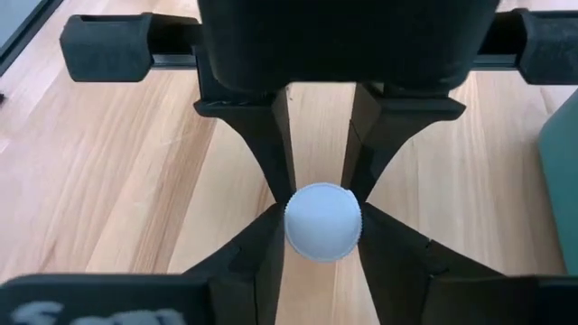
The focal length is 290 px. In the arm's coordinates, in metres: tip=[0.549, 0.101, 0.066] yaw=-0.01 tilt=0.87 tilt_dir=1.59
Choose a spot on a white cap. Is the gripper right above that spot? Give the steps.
White cap: at (321, 208)
Spot straight below the gripper: (318, 213)
Error right in the image ≈ 0.000 m
Error up in the image ≈ -0.003 m
Image right, in the arm's axes = (cos(yaw), sin(yaw)) = (cos(-0.01), sin(-0.01)) = (1.000, -0.010)
Image up, in the arm's axes = (-sin(yaw), cos(yaw)) = (0.010, 1.000)
Move = error right * image right + error up * image up = 0.000 * (1.000, -0.010) + (-0.003) * (0.010, 1.000) = (0.000, -0.003) m
Goal = tip + move = (0.549, 0.101) + (0.000, -0.003) = (0.549, 0.098) m
Length of the move = sqrt(0.000^2 + (-0.003)^2) = 0.003 m
Lined up (within 0.02 m)? 0.003 < 0.02, so yes
